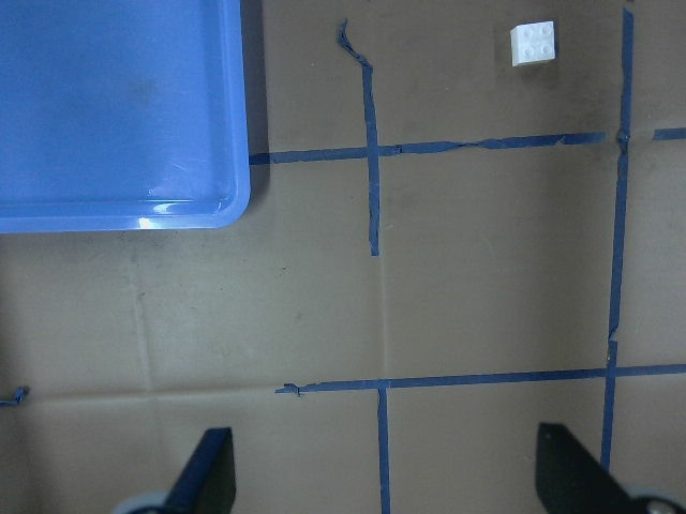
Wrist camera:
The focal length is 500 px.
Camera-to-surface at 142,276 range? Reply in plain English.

Its depth is about 50.3 cm.

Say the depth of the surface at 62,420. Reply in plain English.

Roughly 53.6 cm from the viewpoint.

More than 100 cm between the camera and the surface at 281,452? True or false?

false

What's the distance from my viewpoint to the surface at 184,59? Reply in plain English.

It's roughly 46.0 cm from the lens.

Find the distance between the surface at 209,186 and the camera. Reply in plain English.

Somewhere near 48.4 cm.

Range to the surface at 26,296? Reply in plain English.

About 50.8 cm.

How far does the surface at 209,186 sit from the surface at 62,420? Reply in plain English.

Somewhere around 30.7 cm.

